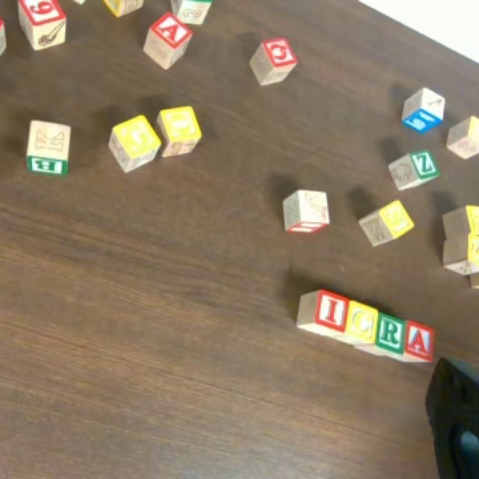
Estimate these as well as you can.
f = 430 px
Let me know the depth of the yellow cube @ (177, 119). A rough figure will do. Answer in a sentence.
The z-distance from the camera to the yellow cube @ (177, 119) is 0.37 m.
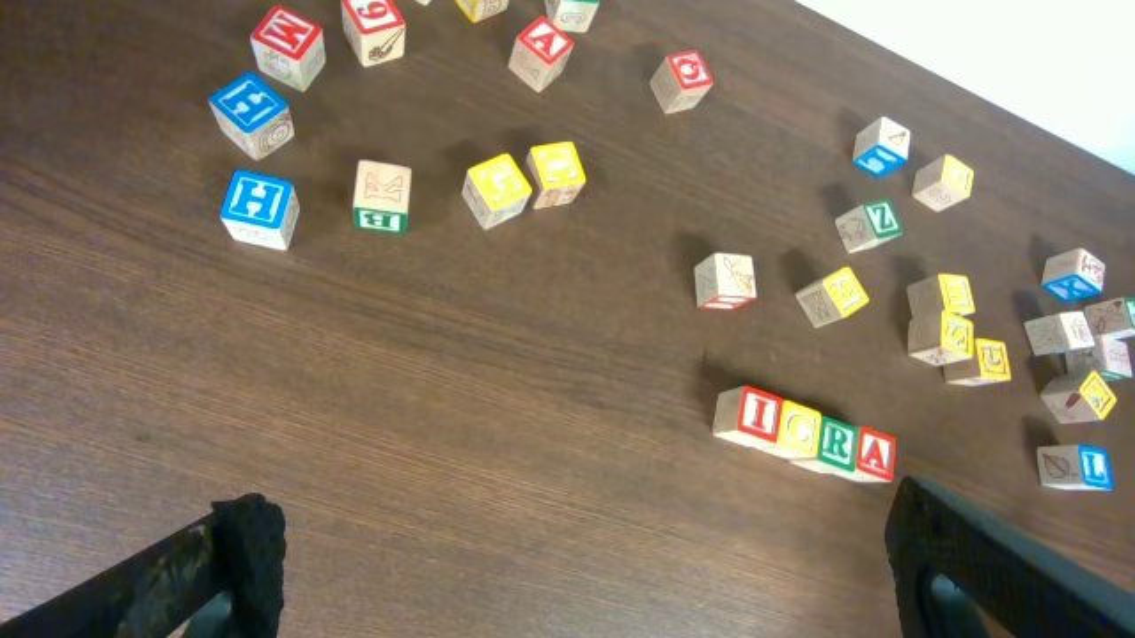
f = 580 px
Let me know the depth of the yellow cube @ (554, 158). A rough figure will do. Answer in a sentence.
The z-distance from the camera to the yellow cube @ (554, 158) is 0.37 m.
